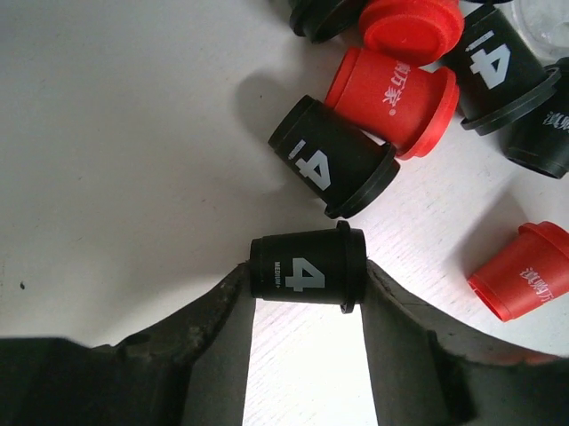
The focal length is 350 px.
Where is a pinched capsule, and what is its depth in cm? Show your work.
Location: (307, 266)
Endpoints: (250, 267), (365, 267)
Apparent size = 365 - 250 = 115 px
Actual size: about 4.2 cm
Distance = focal length * actual size / apparent size = 350 * 4.2 / 115 = 12.8 cm
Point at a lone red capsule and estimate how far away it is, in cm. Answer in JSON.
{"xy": [521, 280], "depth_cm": 15.1}
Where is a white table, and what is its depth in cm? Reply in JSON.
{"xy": [132, 177], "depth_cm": 13.4}
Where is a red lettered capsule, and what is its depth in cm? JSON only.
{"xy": [392, 92], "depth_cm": 11.8}
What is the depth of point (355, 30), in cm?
13.8
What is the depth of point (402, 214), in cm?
15.9
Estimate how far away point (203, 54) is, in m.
0.129
